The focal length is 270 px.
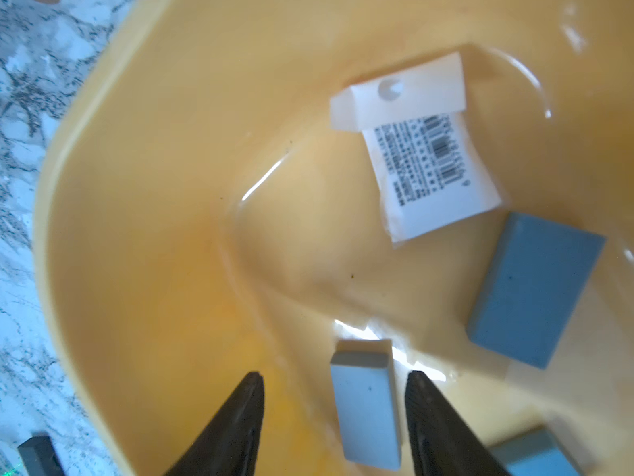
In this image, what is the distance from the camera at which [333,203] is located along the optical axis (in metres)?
0.11

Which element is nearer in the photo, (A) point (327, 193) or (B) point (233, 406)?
(B) point (233, 406)

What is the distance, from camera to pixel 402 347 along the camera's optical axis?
11.0 centimetres

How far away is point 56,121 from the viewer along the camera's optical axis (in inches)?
6.13

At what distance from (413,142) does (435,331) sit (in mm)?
67

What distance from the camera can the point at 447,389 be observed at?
0.351ft

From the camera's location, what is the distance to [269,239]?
12.0cm

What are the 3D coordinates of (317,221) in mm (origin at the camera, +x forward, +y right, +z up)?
(111, 1, 6)

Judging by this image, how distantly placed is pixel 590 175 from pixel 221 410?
0.13 meters

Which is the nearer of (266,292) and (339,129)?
(339,129)

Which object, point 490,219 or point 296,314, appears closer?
point 490,219

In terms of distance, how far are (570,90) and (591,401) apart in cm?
9.7

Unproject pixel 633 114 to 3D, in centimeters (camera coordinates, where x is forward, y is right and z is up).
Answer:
(7.4, 9.1, 3.3)

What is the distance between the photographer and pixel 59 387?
0.20 metres

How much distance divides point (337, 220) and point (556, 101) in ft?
0.26

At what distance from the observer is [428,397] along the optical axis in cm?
8.0

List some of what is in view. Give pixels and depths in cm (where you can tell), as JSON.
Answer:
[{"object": "larger blue block", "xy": [534, 288], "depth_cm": 8.2}, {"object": "eraser", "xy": [366, 407], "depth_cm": 11.1}, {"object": "storage box", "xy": [139, 229]}, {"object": "white printed wrapper", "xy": [429, 171], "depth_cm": 8.5}]

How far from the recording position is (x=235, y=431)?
7.4cm
